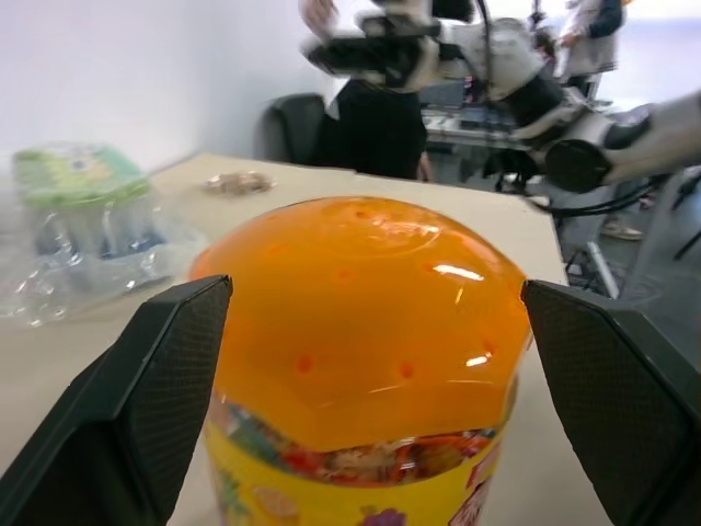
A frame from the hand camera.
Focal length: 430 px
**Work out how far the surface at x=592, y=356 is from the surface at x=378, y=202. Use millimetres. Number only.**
118

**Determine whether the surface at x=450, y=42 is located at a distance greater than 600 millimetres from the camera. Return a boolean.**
False

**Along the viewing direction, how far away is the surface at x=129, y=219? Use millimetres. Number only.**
487

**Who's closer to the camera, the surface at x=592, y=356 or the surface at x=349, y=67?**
surface at x=592, y=356

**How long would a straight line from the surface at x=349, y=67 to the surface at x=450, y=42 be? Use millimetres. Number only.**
90

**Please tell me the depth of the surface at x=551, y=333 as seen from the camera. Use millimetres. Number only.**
90

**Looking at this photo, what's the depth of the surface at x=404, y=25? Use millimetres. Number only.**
346

